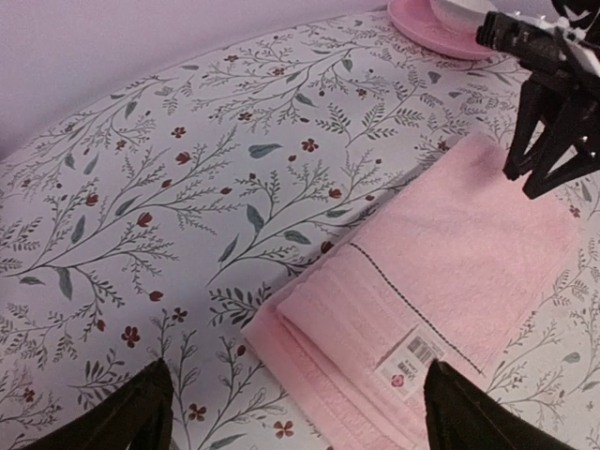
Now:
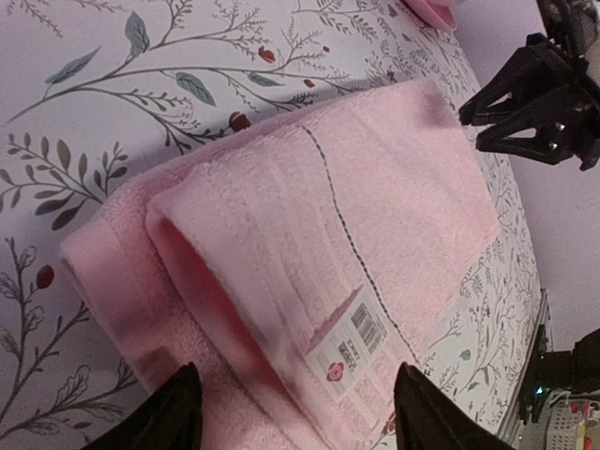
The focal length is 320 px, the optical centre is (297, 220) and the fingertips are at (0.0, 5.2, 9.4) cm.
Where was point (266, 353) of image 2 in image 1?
[345, 371]
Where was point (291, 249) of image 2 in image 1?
[354, 314]
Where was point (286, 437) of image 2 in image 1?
[370, 421]
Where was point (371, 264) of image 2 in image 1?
[425, 310]
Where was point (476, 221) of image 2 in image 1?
[549, 237]
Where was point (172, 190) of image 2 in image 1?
[285, 301]
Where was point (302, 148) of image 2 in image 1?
[351, 257]
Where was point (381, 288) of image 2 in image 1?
[436, 323]
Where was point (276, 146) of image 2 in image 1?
[333, 263]
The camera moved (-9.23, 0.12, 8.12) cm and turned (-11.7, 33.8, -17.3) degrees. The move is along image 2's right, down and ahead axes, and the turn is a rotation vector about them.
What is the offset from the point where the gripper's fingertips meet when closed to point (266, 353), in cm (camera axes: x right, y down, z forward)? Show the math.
In image 1: (345, 371)
Lens distortion: significant, but it mostly cancels in the depth
Without the rotation = (345, 371) rotated by (11.7, -33.8, 17.3) degrees = (110, 288)
Disparity in x = 110 − 266 = -156 px
Pixels from centre = 110 − 297 = -187 px
Depth = (focal length × move right − pixels from centre × move ahead) / disparity = (320 × (-9.23) − (-187) × 8.12) / (-156) = (-2953.6 − (-1518.44)) / (-156) = -1435.16 / (-156) = 9.2 cm
Right of the camera ≈ -0.9 cm
Down from the camera ≈ 4.1 cm
From the fingertips = (right, down, depth) − fingertips = (-0.9, 4.1, 9.2) − (0.0, 5.2, 9.4) = (-0.9, -1.1, -0.2) cm
Between the fingers? maybe
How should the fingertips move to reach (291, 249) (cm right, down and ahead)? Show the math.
In image 1: (354, 314)
Lens distortion: small
Without the rotation = (354, 314) rotated by (11.7, -33.8, 17.3) degrees = (137, 234)
Disparity in x = 137 − 291 = -154 px
Pixels from centre = 137 − 297 = -160 px
Depth = (focal length × move right − pixels from centre × move ahead) / disparity = (320 × (-9.23) − (-160) × 8.12) / (-154) = (-2953.6 − (-1299.2)) / (-154) = -1654.4 / (-154) = 10.7 cm
Right of the camera = (x − centre x) × depth / focal length = (291 − 297) × 10.7 / 320 = -0.2 cm
Down from the camera = (y − centre y) × depth / focal length = (249 − 220) × 10.7 / 320 = 1.0 cm
From the fingertips = (right, down, depth) − fingertips = (-0.2, 1.0, 10.7) − (0.0, 5.2, 9.4) = (-0.2, -4.2, 1.3) cm
Between the fingers? no
